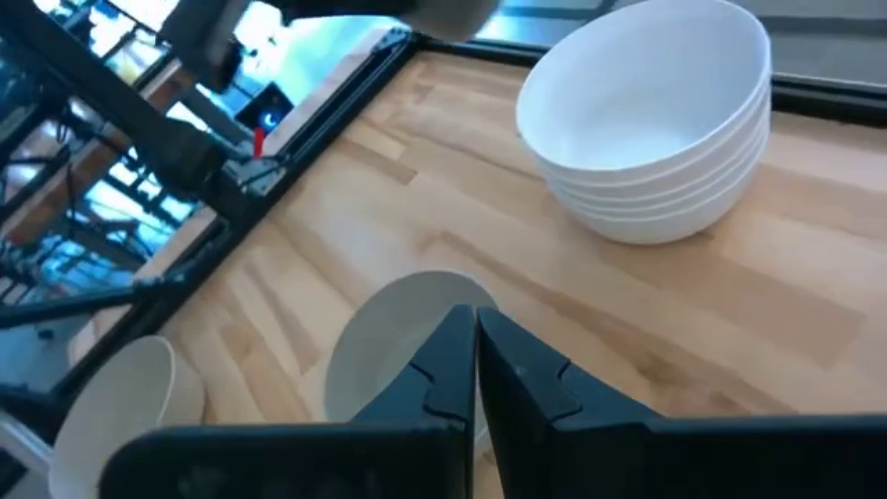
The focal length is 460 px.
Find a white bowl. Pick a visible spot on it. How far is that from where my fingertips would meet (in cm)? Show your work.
Where the fingertips would meet: at (485, 325), depth: about 10.9 cm
White bowl: at (140, 397), depth: about 52.7 cm
Forward = object depth - fingertip depth = 52.7 - 10.9 = 41.8 cm
Right of the fingertips: about -36.3 cm
Down from the fingertips: about 15.7 cm
Straight-line distance = sqrt(forward^2 + right^2 + down^2) = sqrt(41.8^2 + (-36.3)^2 + 15.7^2) = 57.5 cm
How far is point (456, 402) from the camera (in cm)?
6.3
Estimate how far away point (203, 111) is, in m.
1.620
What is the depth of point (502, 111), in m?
0.535
